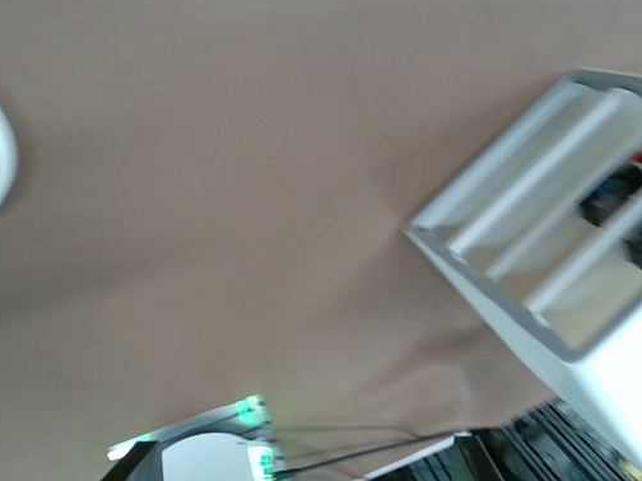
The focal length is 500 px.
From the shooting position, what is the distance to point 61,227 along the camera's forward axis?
0.49m

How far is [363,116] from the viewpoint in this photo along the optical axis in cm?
53.4

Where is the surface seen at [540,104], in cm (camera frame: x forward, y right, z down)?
(58.0, 26.1, -16.1)

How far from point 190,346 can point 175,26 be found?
348 mm

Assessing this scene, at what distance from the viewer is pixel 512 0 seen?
1.734ft

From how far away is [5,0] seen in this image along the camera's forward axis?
40.3 centimetres

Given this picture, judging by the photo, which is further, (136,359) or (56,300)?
(136,359)

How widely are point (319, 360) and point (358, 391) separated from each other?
95 mm

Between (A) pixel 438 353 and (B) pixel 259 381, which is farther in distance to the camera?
(A) pixel 438 353

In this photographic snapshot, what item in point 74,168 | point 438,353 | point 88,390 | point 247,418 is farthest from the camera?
point 438,353

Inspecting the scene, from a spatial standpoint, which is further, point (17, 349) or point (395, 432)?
point (395, 432)

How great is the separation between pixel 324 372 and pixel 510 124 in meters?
0.40

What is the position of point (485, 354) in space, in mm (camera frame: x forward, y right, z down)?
(763, 262, 181)

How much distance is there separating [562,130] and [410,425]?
49.8cm

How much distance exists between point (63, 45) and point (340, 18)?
0.810ft

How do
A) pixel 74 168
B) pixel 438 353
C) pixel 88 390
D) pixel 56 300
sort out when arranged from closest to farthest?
pixel 74 168, pixel 56 300, pixel 88 390, pixel 438 353

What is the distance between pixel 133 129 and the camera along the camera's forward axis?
1.542ft

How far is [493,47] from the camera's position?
1.787ft

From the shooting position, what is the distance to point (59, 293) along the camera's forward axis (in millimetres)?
514

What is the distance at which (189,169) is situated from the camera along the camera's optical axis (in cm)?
50.2

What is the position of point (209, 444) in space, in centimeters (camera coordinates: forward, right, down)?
(64.2, -14.7, 26.9)

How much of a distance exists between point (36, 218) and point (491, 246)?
0.46 m

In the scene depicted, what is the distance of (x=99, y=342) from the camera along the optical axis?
1.810 ft
